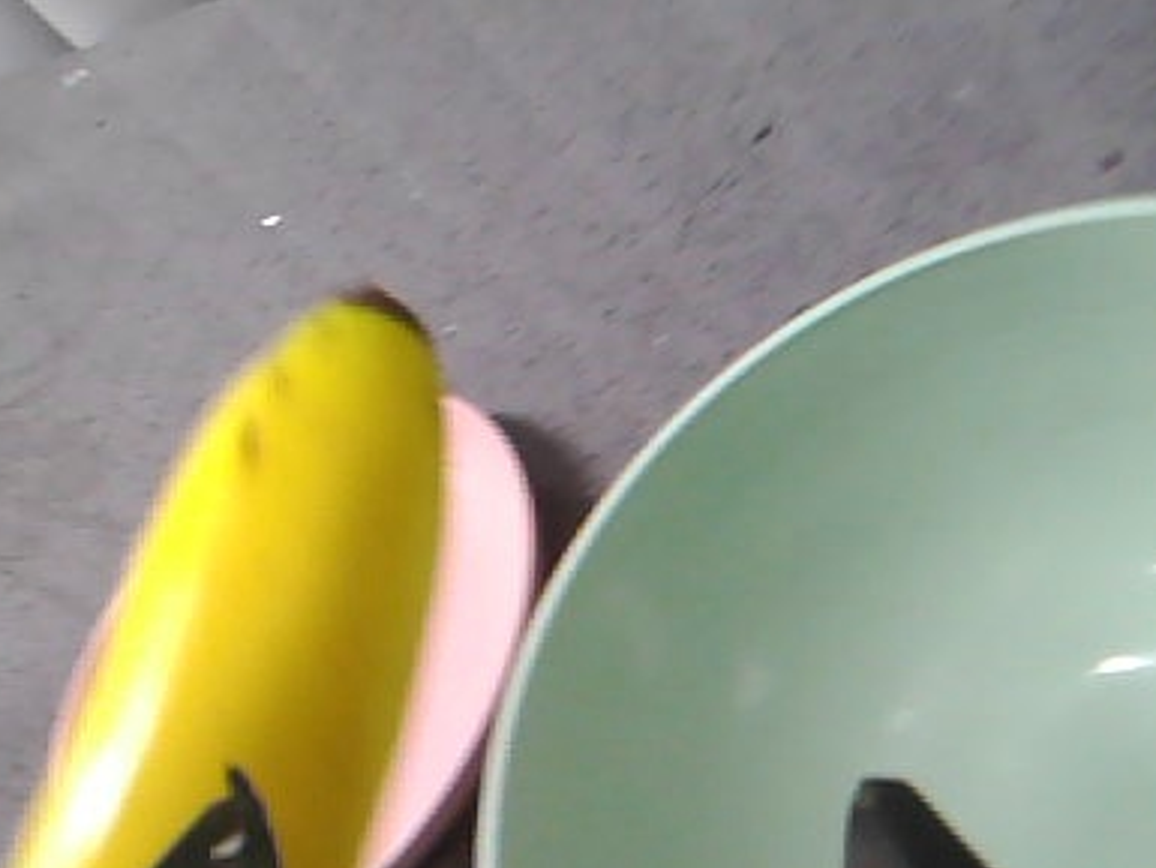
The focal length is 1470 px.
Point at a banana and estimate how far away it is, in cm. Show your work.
Position in the image: (259, 650)
Endpoints: (97, 646), (387, 761)
Size in the image = sqrt((387 - 97)**2 + (761 - 646)**2) = 312 px
Real size ~ 3.5 cm
Depth = focal length * real size / size in the image = 1470 * 3.5 / 312 = 16.5 cm
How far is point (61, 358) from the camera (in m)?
0.738
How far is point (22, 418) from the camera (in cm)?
72.7
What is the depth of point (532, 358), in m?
0.500
